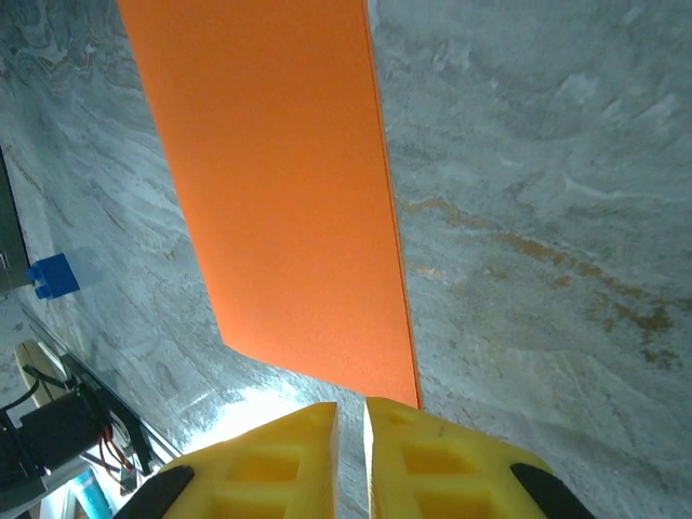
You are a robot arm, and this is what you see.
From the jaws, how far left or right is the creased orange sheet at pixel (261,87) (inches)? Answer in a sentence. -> With respect to the gripper tips, the lateral displacement of the creased orange sheet at pixel (261,87) is 0.9 in to the left.
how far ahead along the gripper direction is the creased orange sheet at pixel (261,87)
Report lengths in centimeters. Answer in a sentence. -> The along-axis distance from the fingertips to the creased orange sheet at pixel (261,87) works out to 5.2 cm.
